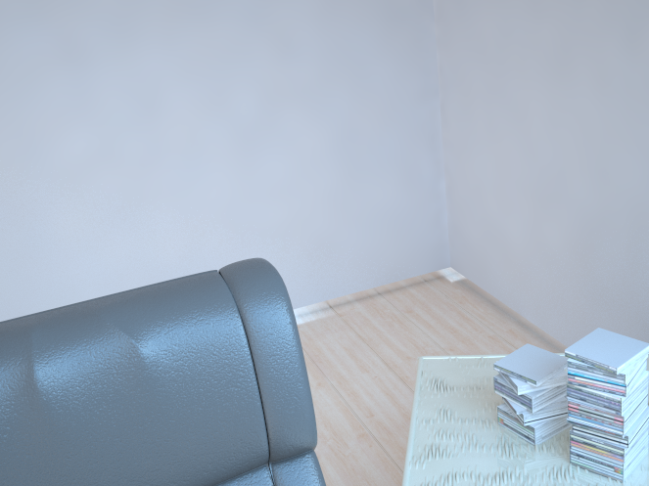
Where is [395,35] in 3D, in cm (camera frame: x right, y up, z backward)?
(31, 89, -376)

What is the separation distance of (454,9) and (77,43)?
4.96 feet

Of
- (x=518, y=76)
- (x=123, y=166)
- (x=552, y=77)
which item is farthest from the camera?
(x=123, y=166)

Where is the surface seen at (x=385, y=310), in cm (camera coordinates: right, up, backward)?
(28, -31, -396)

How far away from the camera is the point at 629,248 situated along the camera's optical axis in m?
2.87

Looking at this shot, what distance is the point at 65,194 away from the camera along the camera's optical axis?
347 centimetres

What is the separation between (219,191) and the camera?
3692mm

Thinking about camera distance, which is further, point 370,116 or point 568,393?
point 370,116

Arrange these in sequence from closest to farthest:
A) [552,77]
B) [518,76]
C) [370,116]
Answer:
[552,77], [518,76], [370,116]

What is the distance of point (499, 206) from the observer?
363cm

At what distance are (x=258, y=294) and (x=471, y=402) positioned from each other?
1.14 metres

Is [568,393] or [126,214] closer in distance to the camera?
[568,393]

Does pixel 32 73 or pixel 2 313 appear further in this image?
pixel 2 313

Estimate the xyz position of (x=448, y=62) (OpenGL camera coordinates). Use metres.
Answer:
(0.54, 0.78, -3.76)

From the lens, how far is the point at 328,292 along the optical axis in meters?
4.03

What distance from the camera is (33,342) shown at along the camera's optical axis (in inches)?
47.0

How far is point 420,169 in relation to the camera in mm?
4001

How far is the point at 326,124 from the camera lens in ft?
12.4

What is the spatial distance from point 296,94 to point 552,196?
116 centimetres

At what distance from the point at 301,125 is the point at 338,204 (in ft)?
1.33

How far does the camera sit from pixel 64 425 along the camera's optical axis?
3.89 feet

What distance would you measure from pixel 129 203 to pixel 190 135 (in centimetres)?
37

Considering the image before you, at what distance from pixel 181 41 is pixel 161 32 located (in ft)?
0.28
